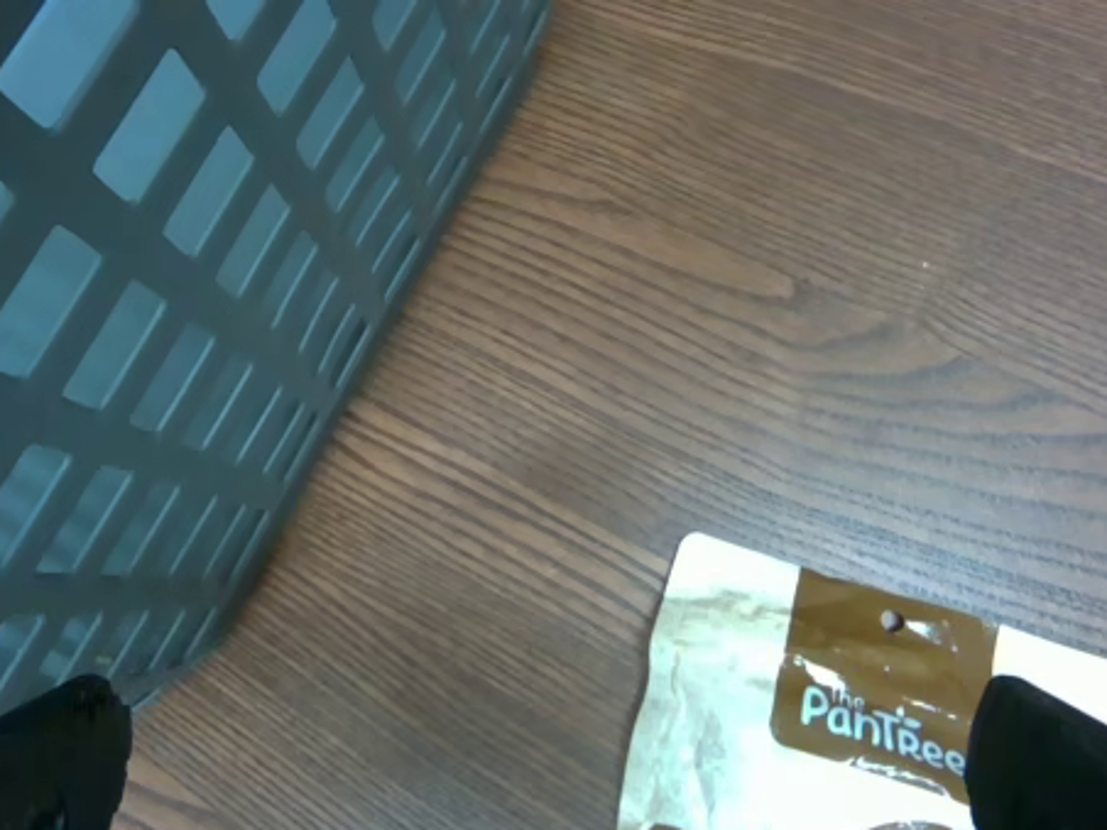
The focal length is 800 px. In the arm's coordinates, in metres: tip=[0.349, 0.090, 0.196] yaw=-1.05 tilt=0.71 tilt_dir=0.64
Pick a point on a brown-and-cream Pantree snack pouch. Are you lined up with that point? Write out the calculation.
Brown-and-cream Pantree snack pouch: at (821, 674)
Spot straight below the gripper: (585, 673)
Offset right in the image: about 0.080 m
Offset up in the image: about 0.000 m
Image right, in the arm's axes = (cos(yaw), sin(yaw)) = (cos(-1.05), sin(-1.05)) = (0.498, -0.867)
Image up, in the arm's axes = (-sin(yaw), cos(yaw)) = (0.867, 0.498)
Move = offset right * image right + offset up * image up = 0.080 * (0.498, -0.867) + 0.000 * (0.867, 0.498) = (0.040, -0.069) m
Goal = tip + move = (0.349, 0.090) + (0.040, -0.069) = (0.389, 0.021) m
Distance to move = sqrt(0.040^2 + (-0.069)^2) = 0.080 m
Lined up (within 0.02 m)? 0.080 >= 0.02, so no
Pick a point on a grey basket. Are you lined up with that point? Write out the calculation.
Grey basket: at (104, 199)
Spot straight below the gripper: (585, 673)
Offset right in the image: about -0.078 m
Offset up in the image: about 0.084 m
Image right, in the arm's axes = (cos(yaw), sin(yaw)) = (cos(-1.05), sin(-1.05)) = (0.498, -0.867)
Image up, in the arm's axes = (-sin(yaw), cos(yaw)) = (0.867, 0.498)
Move = offset right * image right + offset up * image up = -0.078 * (0.498, -0.867) + 0.084 * (0.867, 0.498) = (0.034, 0.109) m
Goal = tip + move = (0.349, 0.090) + (0.034, 0.109) = (0.383, 0.199) m
Distance to move = sqrt(0.034^2 + 0.109^2) = 0.114 m
Lined up (within 0.02 m)? 0.114 >= 0.02, so no
